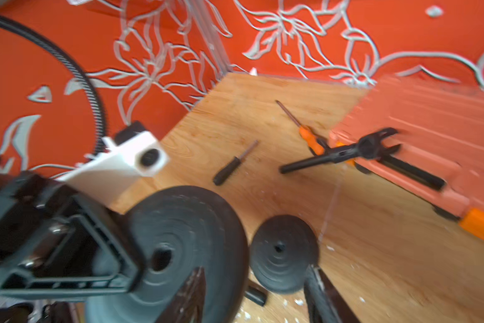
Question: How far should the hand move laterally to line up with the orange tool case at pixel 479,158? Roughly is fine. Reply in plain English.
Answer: The horizontal offset in the image from the tool tip to the orange tool case is 11 inches to the right.

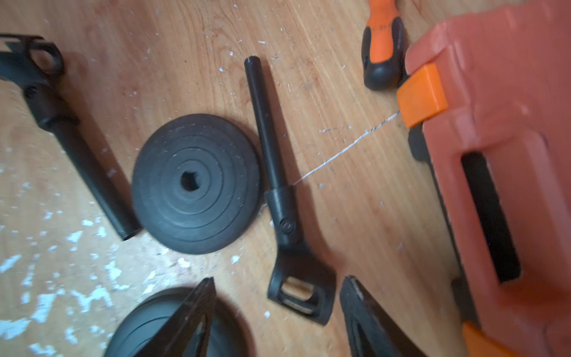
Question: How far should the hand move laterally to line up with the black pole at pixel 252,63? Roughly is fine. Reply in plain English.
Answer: The horizontal offset in the image from the tool tip to the black pole at pixel 252,63 is 1 inch to the left.

